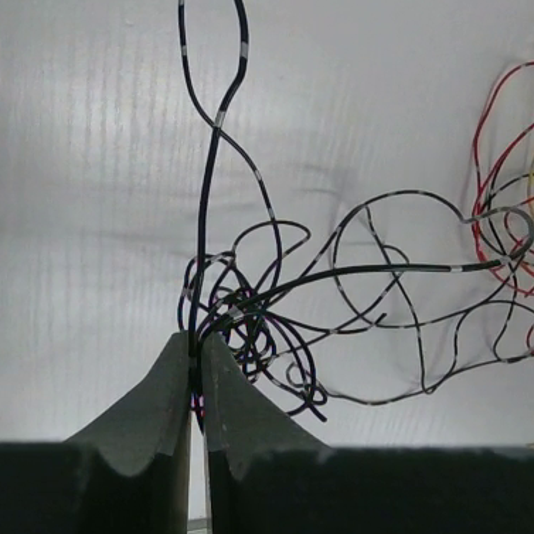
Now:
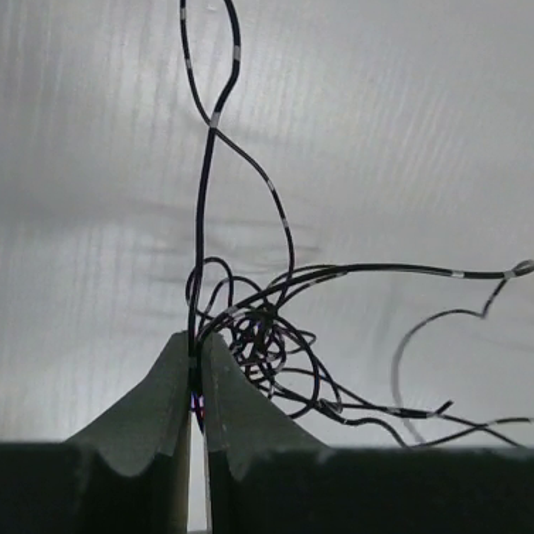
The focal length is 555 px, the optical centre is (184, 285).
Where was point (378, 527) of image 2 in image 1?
on the gripper
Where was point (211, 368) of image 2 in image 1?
on the gripper
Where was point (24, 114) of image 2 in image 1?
out of view
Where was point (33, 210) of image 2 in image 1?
out of view
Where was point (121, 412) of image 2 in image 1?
on the gripper
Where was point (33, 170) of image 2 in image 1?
out of view
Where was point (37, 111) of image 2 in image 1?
out of view
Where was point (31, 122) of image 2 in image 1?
out of view
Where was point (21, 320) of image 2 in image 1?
out of view
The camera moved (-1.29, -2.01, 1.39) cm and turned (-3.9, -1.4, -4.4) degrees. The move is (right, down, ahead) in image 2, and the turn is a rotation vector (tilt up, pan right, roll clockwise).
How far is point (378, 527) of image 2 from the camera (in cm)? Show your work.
In image 1: it moves with the camera, so can't triangulate
Estimated depth ≈ 3.0 cm
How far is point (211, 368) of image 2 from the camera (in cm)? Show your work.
In image 1: it moves with the camera, so can't triangulate
Estimated depth ≈ 11.4 cm
